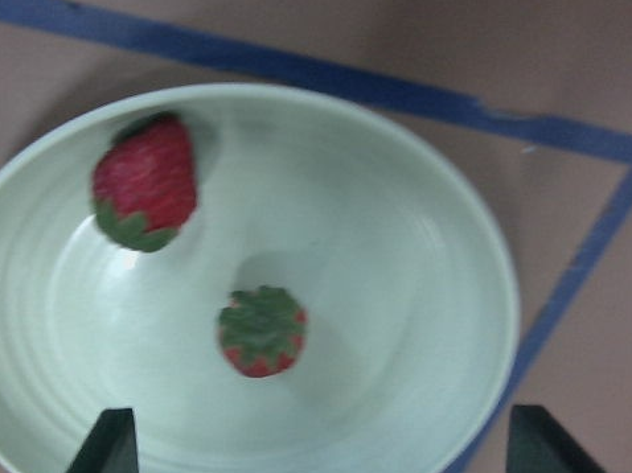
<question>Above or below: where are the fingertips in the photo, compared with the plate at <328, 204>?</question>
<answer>below</answer>
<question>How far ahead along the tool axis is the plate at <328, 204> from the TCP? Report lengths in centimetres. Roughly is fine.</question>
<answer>5</answer>
